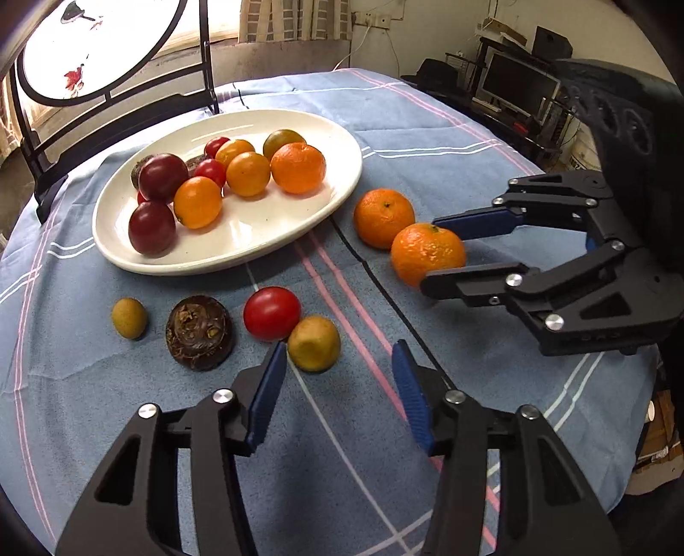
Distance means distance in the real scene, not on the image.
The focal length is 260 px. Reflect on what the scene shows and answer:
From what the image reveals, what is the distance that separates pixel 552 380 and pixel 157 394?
0.248 meters

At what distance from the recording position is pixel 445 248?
0.130 metres

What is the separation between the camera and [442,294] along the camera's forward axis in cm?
12.7

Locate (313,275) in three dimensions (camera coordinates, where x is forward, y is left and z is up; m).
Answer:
(0.172, 0.016, 0.004)

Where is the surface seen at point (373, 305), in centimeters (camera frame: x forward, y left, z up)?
(16.1, -2.2, -1.5)

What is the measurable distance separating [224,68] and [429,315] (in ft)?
3.759

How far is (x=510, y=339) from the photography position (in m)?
0.147

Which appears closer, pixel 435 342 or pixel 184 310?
pixel 184 310

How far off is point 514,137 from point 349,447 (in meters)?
1.090

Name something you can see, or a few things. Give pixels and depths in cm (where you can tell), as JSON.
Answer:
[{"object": "red tomato", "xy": [272, 313], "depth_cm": 12.7}, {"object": "blue striped cloth", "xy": [491, 170], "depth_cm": 28.5}, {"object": "dark wrinkled fruit", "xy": [199, 331], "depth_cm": 12.3}, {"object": "white plate", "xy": [256, 239]}]

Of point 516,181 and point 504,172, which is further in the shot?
point 504,172

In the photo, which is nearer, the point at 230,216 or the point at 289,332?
the point at 289,332

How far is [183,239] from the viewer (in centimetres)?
17.2

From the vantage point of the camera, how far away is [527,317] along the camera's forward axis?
0.277 feet

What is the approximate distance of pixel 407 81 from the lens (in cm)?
96.6

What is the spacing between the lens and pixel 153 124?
28.6 cm

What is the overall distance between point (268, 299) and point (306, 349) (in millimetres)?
32

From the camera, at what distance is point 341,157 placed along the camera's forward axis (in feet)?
0.735
